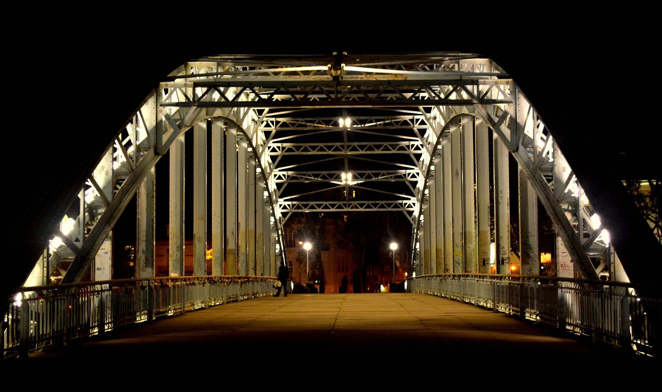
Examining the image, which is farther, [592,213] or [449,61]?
[449,61]

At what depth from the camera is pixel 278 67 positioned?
19.5 meters

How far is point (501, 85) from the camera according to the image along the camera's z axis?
18578 millimetres

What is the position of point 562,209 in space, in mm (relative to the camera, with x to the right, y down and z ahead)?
(4573, 262, 15156)

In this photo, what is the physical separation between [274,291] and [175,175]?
1597 centimetres

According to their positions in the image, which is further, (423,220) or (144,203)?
(423,220)

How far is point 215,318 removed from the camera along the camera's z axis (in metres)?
15.8

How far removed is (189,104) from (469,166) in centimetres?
1112

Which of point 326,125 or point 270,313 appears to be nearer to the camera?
point 270,313

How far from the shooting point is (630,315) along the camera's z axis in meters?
9.01

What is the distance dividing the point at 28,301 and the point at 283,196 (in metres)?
54.1

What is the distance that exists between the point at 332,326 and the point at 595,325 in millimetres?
4712

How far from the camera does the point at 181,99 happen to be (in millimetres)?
19281

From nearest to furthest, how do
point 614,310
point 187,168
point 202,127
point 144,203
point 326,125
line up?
point 614,310
point 144,203
point 202,127
point 326,125
point 187,168

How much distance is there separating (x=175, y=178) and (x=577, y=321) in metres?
12.1

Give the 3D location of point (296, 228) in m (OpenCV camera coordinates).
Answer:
(-3.36, 3.18, 75.06)

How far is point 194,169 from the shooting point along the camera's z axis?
22.1 meters

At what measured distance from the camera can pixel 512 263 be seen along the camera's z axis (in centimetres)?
5594

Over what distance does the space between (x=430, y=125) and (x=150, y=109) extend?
1583 cm

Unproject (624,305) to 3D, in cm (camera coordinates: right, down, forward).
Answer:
(349, 131, 913)

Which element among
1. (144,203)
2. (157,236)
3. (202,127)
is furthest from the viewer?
(157,236)

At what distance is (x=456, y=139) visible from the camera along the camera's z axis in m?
28.2

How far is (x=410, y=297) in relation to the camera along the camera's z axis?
27.0 m
